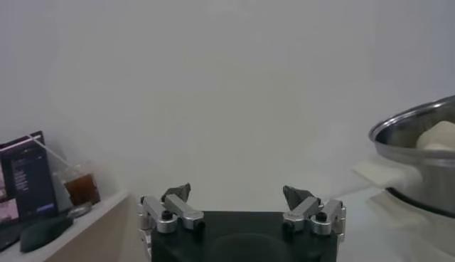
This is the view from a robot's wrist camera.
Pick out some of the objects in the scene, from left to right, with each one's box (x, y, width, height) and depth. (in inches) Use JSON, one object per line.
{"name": "laptop", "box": [0, 136, 58, 115], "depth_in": 27.0}
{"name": "black computer mouse", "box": [20, 215, 53, 38], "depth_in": 17.7}
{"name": "white object", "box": [353, 156, 69, 33], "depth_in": 11.3}
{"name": "silver metal pot", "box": [369, 95, 86, 122], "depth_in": 15.6}

